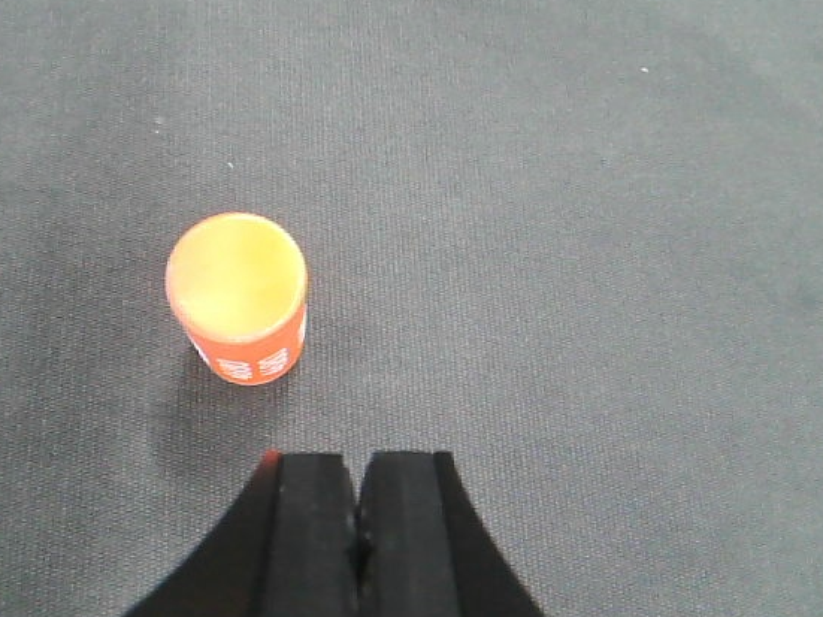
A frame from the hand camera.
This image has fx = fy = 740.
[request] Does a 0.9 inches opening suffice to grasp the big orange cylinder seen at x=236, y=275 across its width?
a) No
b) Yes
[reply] a
